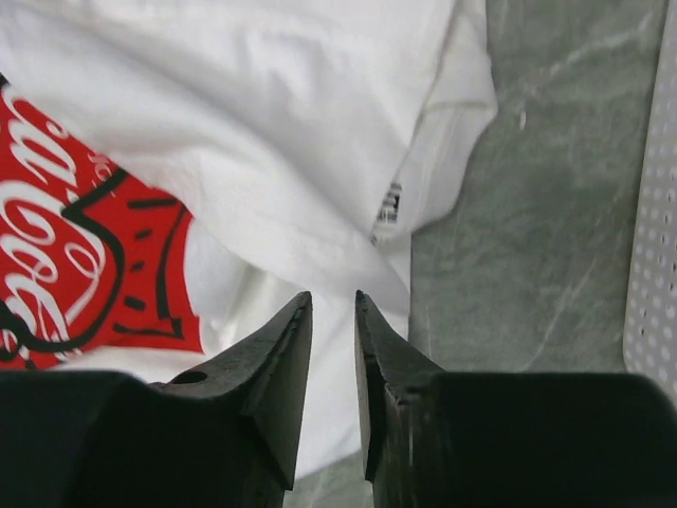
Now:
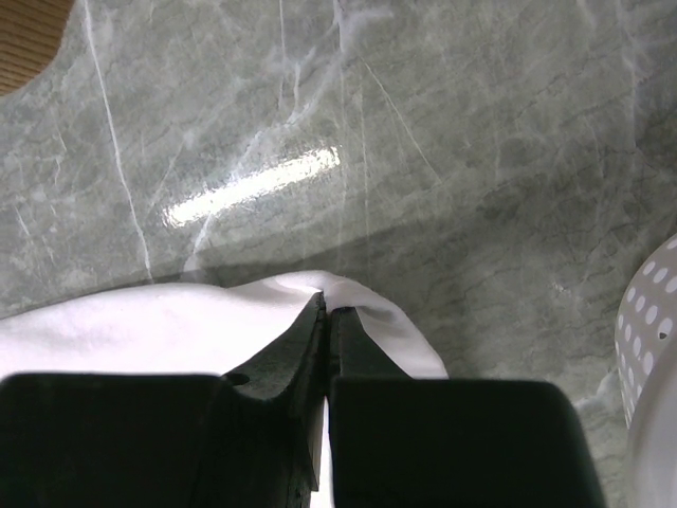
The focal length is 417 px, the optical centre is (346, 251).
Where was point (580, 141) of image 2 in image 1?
out of view
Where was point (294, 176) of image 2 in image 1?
out of view
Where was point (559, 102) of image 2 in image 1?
out of view
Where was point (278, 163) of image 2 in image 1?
out of view
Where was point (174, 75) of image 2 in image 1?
out of view
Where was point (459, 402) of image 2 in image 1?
on the gripper
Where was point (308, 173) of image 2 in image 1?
out of view
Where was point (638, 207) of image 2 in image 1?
out of view
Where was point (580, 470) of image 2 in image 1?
on the gripper
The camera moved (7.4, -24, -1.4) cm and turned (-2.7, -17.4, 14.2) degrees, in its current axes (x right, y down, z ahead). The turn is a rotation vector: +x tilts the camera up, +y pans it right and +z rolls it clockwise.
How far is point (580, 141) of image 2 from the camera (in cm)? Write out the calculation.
Same point in image 1: out of view, so can't triangulate
Depth by eye ≈ 15.6 cm
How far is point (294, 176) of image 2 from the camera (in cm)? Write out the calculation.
Same point in image 1: out of view, so can't triangulate
Depth by eye ≈ 18.6 cm
